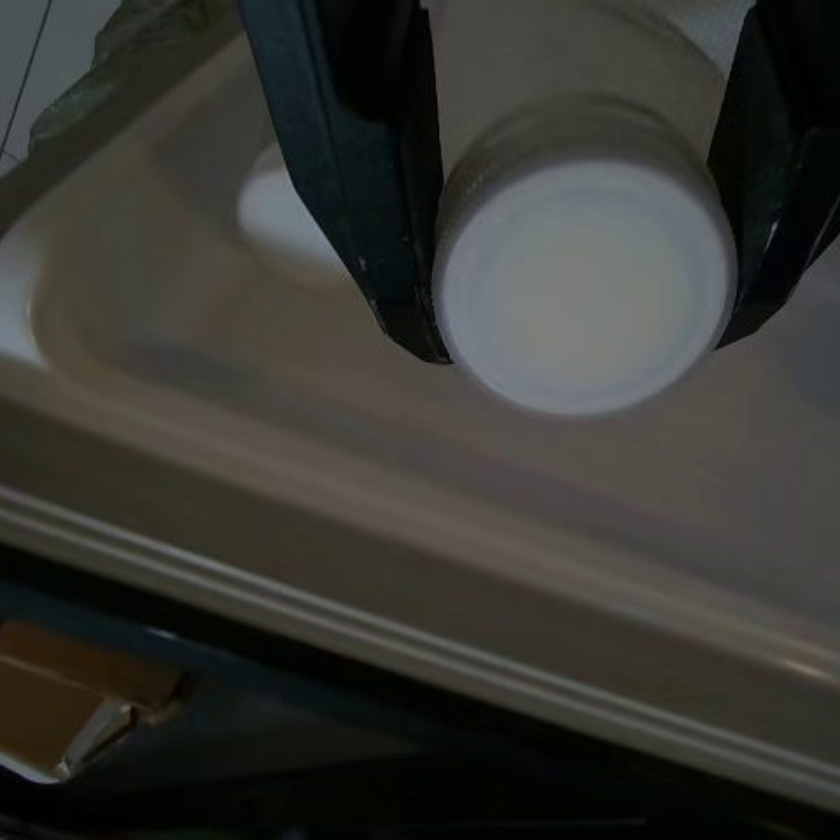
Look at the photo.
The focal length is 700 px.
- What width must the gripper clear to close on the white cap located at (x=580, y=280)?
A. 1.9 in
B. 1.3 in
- B
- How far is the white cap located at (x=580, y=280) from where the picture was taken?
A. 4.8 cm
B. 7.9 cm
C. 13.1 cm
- B
